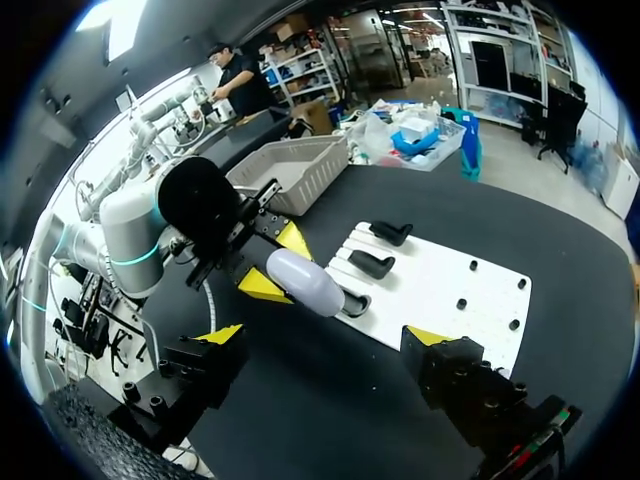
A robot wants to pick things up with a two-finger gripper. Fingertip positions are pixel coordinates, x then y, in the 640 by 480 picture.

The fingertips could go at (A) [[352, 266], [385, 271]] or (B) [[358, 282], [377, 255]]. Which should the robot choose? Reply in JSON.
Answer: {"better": "B", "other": "too_narrow"}

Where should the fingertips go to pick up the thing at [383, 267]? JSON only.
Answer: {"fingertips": [[364, 283], [379, 257]]}

